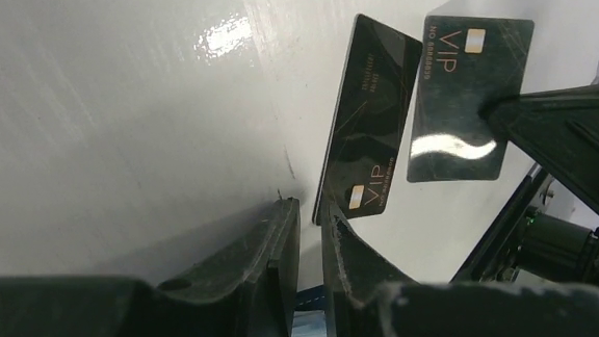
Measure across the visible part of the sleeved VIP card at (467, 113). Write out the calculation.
Real size ≈ 8.6 cm
Opposite edges: (459, 179), (480, 18)
Apparent size = √((480 - 459)² + (179 - 18)²) = 162 px
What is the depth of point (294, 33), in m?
0.132
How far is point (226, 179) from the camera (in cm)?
12.8
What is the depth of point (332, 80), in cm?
15.2
